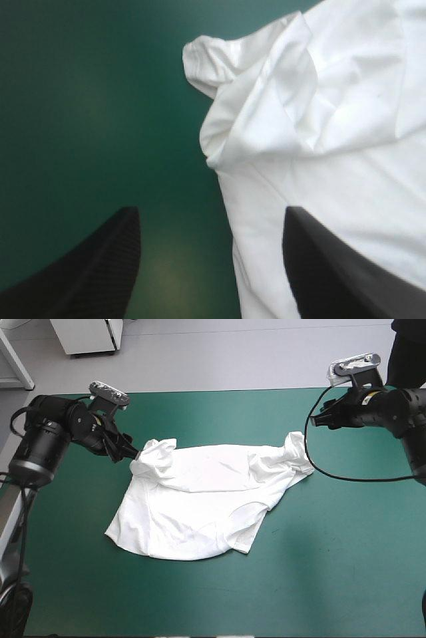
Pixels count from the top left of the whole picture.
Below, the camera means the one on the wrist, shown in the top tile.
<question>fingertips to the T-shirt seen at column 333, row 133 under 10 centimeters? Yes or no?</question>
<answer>No</answer>
